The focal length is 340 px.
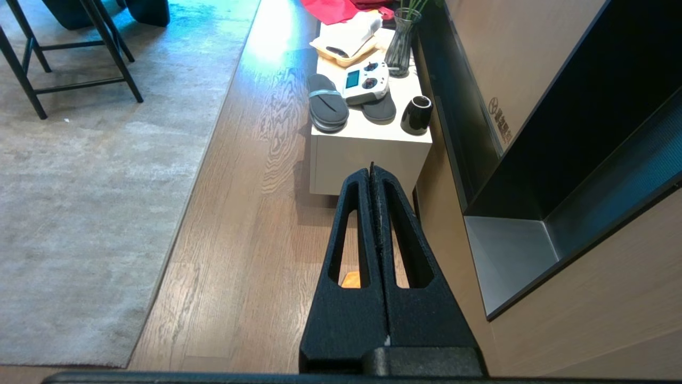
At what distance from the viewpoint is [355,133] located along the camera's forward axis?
1.057 meters

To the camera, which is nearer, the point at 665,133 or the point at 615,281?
the point at 615,281

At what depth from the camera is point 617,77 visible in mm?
620

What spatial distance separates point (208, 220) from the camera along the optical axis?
127.8cm

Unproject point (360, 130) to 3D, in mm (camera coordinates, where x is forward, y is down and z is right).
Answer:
(1062, -187, 63)

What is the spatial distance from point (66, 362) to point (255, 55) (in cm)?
165.5

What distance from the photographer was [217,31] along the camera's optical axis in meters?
2.094

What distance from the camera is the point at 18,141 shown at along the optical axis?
1.423 meters

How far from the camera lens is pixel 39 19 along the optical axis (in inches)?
78.69

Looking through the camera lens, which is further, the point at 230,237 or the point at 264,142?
the point at 264,142

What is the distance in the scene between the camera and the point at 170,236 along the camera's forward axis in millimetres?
1219

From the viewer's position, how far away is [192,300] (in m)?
1.092

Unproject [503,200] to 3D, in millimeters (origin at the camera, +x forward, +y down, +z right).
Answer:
(884, 25, 426)

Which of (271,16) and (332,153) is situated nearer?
(332,153)

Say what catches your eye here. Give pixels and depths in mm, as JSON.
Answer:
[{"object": "floor", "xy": [240, 240], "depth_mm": 1237}]

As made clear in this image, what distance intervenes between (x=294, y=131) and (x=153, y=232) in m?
0.739

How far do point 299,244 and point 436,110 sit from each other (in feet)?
2.226

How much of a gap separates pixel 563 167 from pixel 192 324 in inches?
44.31
